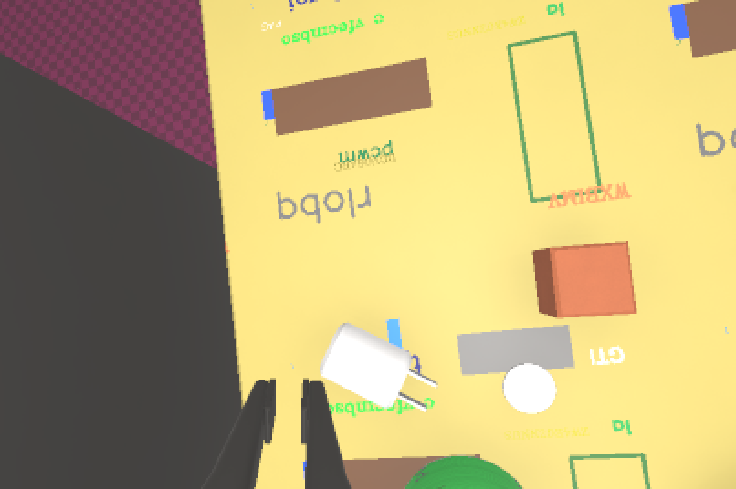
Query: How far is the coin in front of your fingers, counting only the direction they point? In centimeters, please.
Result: 5.1
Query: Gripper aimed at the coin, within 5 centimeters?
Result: no
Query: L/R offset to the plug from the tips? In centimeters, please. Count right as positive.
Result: 3.5
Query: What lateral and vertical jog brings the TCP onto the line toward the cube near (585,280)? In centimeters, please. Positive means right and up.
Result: 12.4, 3.3
